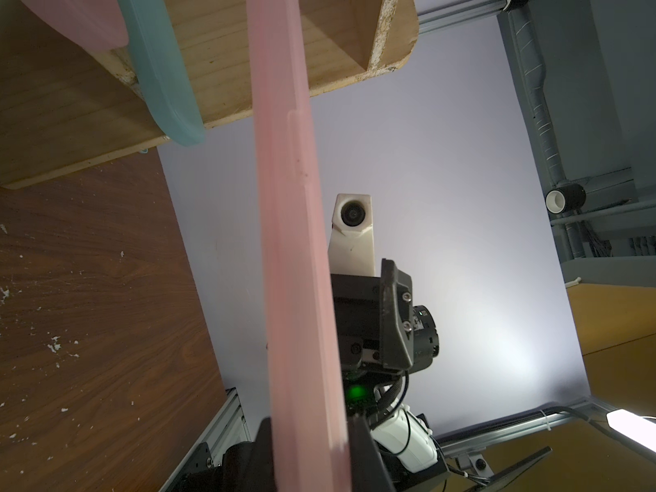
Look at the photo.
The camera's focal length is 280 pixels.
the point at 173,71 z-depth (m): 0.26
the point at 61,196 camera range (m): 0.38
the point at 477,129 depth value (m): 0.75
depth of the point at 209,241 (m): 0.71
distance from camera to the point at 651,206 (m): 1.58
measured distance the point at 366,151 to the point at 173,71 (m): 0.55
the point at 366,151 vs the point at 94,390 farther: point at 366,151
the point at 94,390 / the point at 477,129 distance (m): 0.92
